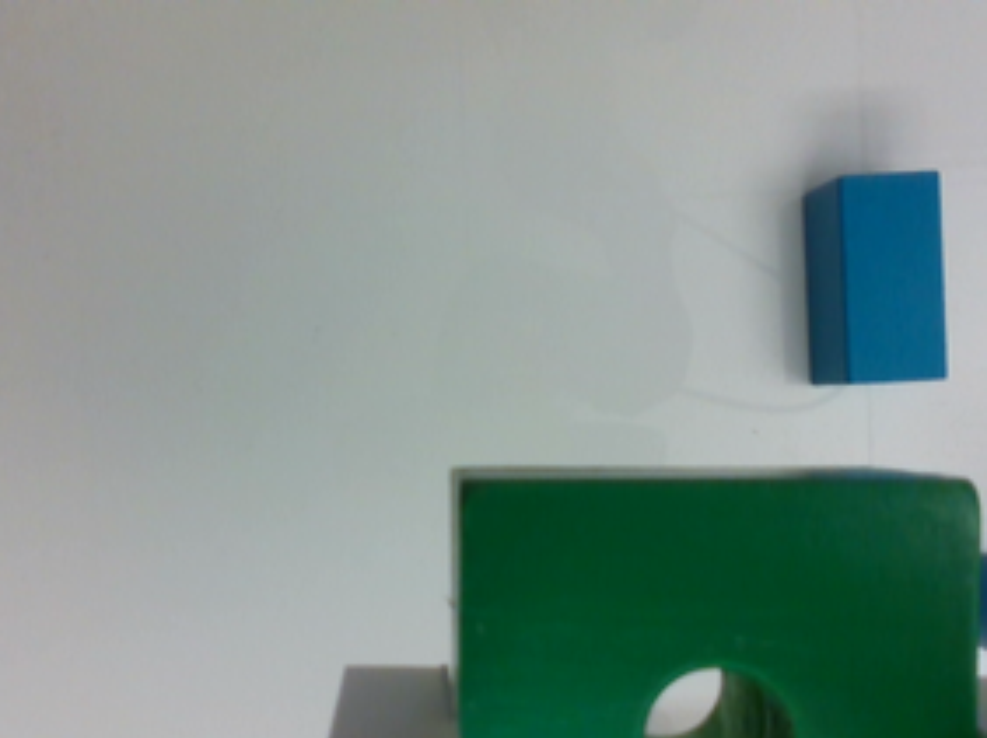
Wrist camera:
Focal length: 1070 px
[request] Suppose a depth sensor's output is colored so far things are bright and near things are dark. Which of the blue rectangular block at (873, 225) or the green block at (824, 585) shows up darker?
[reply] the green block
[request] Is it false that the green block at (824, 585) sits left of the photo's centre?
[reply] yes
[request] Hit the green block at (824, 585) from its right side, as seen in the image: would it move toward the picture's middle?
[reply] yes
